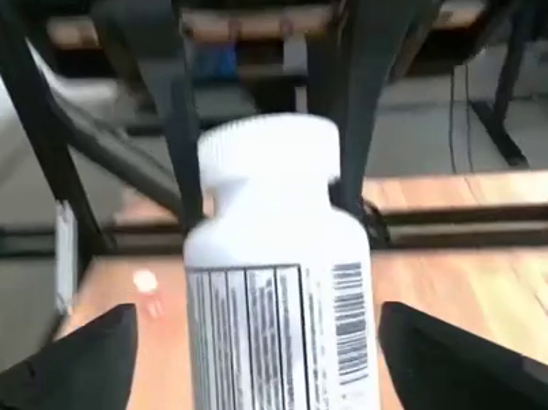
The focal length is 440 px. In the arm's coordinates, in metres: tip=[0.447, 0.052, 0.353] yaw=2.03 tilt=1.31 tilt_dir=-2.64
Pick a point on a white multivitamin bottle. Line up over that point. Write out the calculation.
White multivitamin bottle: at (276, 253)
Spot straight below the gripper: (269, 347)
Gap right in the image ≈ 0.005 m
Gap up in the image ≈ 0.015 m
Image right, in the arm's axes = (cos(yaw), sin(yaw)) = (cos(2.03), sin(2.03)) = (-0.443, 0.896)
Image up, in the arm's axes = (-sin(yaw), cos(yaw)) = (-0.896, -0.443)
Move = gap right * image right + gap up * image up = 0.005 * (-0.443, 0.896) + 0.015 * (-0.896, -0.443) = (-0.016, -0.002) m
Target = tip + move = (0.447, 0.052) + (-0.016, -0.002) = (0.431, 0.050) m
Distance to move = sqrt((-0.016)^2 + (-0.002)^2) = 0.016 m
Lined up already (within 0.02 m)? 0.016 < 0.02, so yes
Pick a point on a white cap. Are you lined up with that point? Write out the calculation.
White cap: at (279, 147)
Spot straight below the gripper: (269, 347)
Gap right in the image ≈ 0.010 m
Gap up in the image ≈ 0.040 m
Image right, in the arm's axes = (cos(yaw), sin(yaw)) = (cos(2.03), sin(2.03)) = (-0.443, 0.896)
Image up, in the arm's axes = (-sin(yaw), cos(yaw)) = (-0.896, -0.443)
Move = gap right * image right + gap up * image up = 0.010 * (-0.443, 0.896) + 0.040 * (-0.896, -0.443) = (-0.040, -0.009) m
Target = tip + move = (0.447, 0.052) + (-0.040, -0.009) = (0.407, 0.043) m
Distance to move = sqrt((-0.040)^2 + (-0.009)^2) = 0.041 m
Lined up (within 0.02 m)? 0.041 >= 0.02, so no
